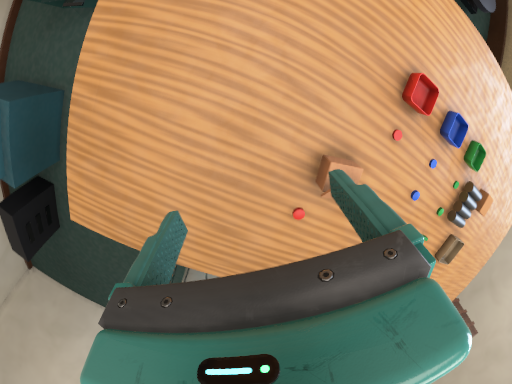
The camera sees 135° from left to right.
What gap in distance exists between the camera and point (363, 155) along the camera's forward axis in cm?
34.1

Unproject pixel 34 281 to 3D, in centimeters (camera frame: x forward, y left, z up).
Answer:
(150.1, 275.5, -111.3)

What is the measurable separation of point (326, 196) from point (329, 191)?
0.95 inches

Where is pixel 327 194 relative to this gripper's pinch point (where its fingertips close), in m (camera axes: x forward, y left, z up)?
(0.158, -0.108, 0.004)

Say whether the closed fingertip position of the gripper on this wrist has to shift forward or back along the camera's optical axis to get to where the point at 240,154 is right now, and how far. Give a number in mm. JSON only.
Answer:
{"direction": "forward", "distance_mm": 183}

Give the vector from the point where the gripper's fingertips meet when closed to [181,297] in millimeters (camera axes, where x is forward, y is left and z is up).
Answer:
(-92, 22, -26)

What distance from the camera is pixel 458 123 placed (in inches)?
11.96

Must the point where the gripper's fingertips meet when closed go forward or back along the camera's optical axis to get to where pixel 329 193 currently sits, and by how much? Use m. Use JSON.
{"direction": "forward", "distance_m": 0.152}

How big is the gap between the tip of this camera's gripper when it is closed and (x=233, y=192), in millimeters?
216

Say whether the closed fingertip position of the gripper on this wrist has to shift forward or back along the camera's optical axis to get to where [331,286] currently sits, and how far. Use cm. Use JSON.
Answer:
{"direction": "back", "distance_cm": 10.1}

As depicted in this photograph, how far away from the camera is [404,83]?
11.03 inches

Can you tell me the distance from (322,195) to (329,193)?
17 millimetres

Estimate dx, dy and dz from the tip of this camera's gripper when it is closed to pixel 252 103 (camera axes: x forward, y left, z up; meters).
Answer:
(0.147, 0.004, 0.138)

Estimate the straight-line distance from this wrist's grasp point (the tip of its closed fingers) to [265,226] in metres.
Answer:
0.254

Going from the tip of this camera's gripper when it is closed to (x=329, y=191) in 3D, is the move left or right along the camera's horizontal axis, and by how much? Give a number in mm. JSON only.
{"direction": "right", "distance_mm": 107}

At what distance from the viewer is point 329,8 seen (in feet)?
0.754

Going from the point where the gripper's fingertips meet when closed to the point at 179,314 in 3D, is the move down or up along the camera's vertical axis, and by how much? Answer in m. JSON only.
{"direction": "down", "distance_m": 0.029}

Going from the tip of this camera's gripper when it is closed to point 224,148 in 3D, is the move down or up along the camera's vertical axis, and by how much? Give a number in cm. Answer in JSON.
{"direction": "up", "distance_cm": 7.6}

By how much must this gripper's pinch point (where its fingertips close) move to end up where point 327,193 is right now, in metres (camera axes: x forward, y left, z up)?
(0.153, -0.106, 0.006)
